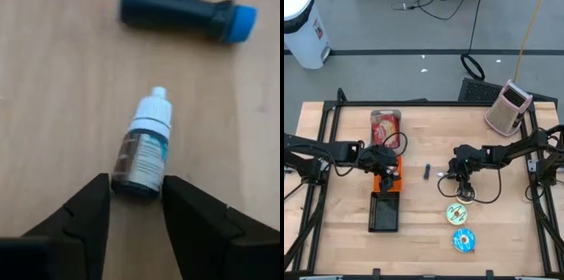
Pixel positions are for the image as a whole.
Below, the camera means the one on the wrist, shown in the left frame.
[request] Say which is nearer to the lens: the spot at pixel 130,190 or the spot at pixel 209,222.
[reply] spot at pixel 209,222
[request] Depth reading at the small dropper bottle seen at 144,156, in metres? Number only.
[reply] 0.099
[request] I'm trying to figure out how much farther back the spot at pixel 46,162 is than the spot at pixel 56,229. Any idea, in metres? Number only.
[reply] 0.055
[request] Which is closer to where the photo was taken from, the spot at pixel 254,27 or the spot at pixel 184,197?
[reply] spot at pixel 184,197
[request] The small dropper bottle seen at 144,156 and the spot at pixel 56,229: distance, in metres? Number only.
[reply] 0.047
